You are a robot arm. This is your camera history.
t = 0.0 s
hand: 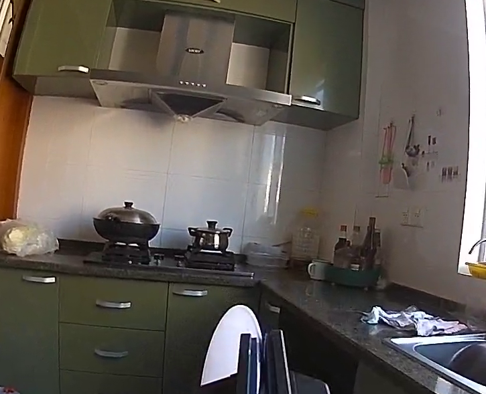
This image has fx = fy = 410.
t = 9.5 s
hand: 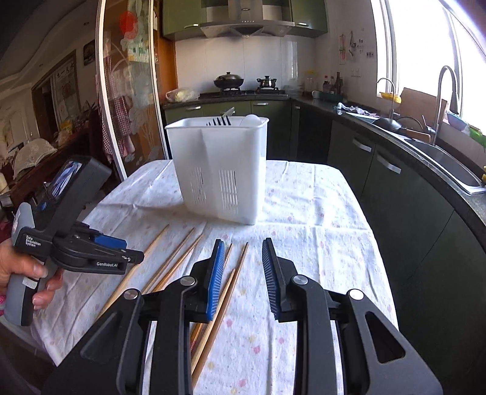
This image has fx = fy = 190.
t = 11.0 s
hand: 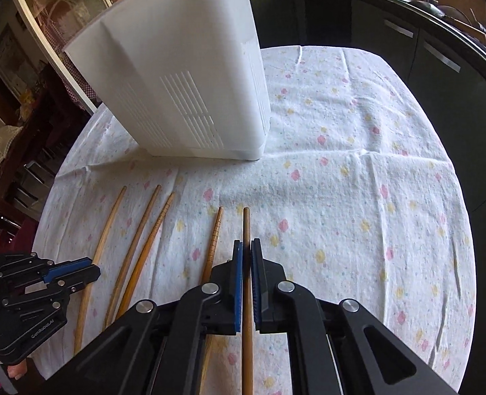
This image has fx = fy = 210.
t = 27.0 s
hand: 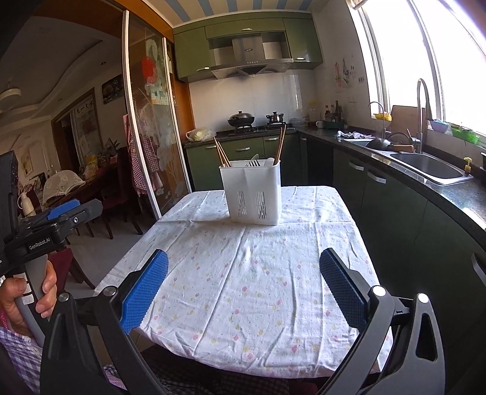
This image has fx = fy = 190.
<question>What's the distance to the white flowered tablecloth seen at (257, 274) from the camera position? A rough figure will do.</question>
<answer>0.3 m</answer>
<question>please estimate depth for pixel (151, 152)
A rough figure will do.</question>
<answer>1.3 m</answer>
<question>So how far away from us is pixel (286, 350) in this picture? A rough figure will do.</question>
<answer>0.2 m</answer>
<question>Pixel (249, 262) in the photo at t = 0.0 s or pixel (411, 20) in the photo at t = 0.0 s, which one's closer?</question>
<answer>pixel (411, 20) in the photo at t = 0.0 s</answer>
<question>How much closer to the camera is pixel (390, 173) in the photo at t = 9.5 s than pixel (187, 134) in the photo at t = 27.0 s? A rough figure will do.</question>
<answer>1.5 m</answer>
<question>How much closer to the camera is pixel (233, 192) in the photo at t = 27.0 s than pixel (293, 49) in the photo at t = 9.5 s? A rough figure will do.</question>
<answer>1.2 m</answer>
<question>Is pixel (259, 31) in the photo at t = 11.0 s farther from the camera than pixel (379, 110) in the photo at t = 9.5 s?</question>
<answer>yes</answer>
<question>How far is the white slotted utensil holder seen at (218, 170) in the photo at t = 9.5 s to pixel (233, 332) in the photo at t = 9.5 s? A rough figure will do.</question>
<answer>0.2 m</answer>
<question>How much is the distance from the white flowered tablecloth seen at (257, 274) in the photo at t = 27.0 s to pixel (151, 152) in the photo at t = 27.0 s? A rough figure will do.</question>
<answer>1.4 m</answer>
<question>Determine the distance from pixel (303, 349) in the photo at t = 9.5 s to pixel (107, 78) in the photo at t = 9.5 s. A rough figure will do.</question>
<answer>1.4 m</answer>
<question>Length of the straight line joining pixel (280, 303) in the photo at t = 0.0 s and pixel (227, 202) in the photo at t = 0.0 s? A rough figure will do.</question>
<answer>1.0 m</answer>
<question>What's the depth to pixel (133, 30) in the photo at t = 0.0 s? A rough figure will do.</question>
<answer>2.2 m</answer>
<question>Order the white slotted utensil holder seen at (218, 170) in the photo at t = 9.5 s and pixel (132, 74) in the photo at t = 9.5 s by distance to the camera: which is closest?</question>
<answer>the white slotted utensil holder seen at (218, 170) in the photo at t = 9.5 s</answer>
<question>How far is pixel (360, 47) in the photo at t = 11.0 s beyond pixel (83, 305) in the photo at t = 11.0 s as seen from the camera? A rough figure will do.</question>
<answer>0.4 m</answer>
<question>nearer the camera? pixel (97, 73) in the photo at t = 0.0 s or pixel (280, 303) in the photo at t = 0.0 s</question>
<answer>pixel (280, 303) in the photo at t = 0.0 s</answer>
